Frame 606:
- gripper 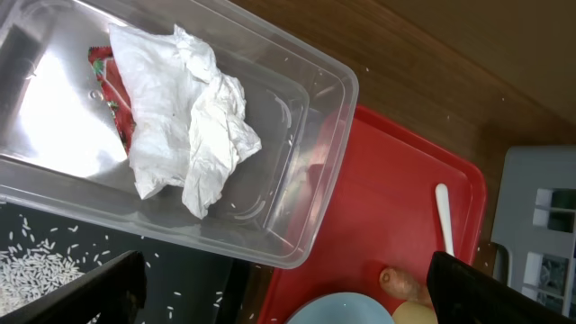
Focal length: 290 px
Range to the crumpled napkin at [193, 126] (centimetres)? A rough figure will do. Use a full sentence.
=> The crumpled napkin at [193, 126] lies at roughly 29 centimeters from the camera.
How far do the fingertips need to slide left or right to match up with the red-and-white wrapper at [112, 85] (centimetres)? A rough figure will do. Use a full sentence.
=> Laterally, the red-and-white wrapper at [112, 85] lies away from the gripper tips by 16 centimeters to the left.
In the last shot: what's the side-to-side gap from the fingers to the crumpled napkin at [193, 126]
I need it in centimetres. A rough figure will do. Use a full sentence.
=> To be in line with the crumpled napkin at [193, 126], the fingertips should slide 9 centimeters to the left.
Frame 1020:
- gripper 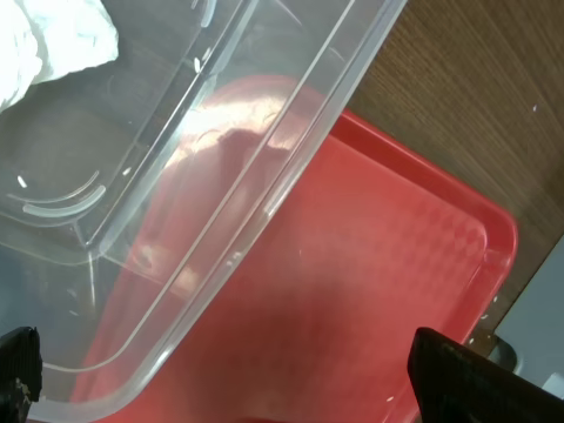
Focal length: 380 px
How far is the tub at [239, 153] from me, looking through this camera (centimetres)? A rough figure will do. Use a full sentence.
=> The tub at [239, 153] sits 21 centimeters from the camera.
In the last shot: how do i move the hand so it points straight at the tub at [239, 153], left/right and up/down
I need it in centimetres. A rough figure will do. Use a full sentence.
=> Pointing the fingers straight at the tub at [239, 153] calls for a shift of 1 centimeter to the right and 1 centimeter up.
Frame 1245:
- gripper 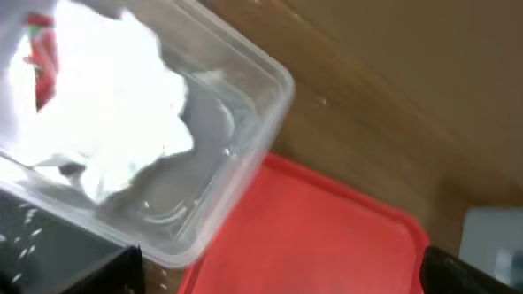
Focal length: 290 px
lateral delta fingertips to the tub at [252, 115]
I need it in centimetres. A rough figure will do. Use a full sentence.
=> Measured sideways from the fingers, the position of the tub at [252, 115] is 4 centimeters to the left.
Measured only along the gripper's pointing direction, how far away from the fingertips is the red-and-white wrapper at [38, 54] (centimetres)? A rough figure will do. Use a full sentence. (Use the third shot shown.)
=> The along-axis distance from the fingertips to the red-and-white wrapper at [38, 54] works out to 20 centimeters.
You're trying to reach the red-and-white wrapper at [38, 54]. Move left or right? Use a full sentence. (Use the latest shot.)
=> With the gripper as reference, the red-and-white wrapper at [38, 54] sits to the left.
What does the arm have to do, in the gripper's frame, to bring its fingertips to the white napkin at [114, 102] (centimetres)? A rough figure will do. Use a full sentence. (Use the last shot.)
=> Getting the fingertips onto the white napkin at [114, 102] requires moving 16 centimeters to the left, 0 centimeters up and 19 centimeters forward.
